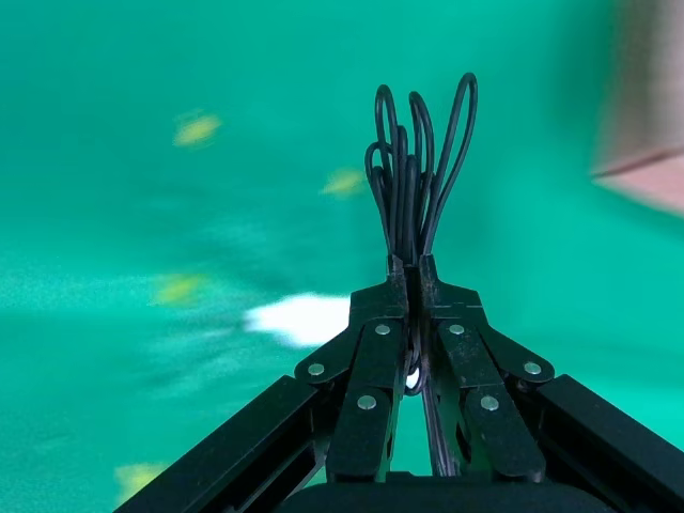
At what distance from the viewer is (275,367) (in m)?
0.221

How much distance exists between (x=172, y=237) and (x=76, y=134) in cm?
5.9

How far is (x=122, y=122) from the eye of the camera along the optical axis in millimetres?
213

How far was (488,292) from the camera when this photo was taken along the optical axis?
0.766 feet

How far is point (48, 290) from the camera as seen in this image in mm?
209

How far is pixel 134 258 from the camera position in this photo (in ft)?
0.704

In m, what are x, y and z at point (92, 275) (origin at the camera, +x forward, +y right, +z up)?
(0.212, -0.108, -0.008)

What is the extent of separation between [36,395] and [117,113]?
12.6 centimetres

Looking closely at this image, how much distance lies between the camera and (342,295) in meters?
0.226

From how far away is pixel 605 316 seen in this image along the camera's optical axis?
9.56 inches

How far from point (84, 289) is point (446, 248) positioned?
0.166m

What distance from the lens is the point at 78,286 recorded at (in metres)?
0.211

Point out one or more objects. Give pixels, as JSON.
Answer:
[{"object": "mouse cable", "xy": [418, 171]}]

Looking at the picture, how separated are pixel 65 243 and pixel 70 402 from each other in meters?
0.069

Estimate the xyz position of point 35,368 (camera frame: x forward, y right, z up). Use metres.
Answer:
(0.208, -0.130, -0.048)
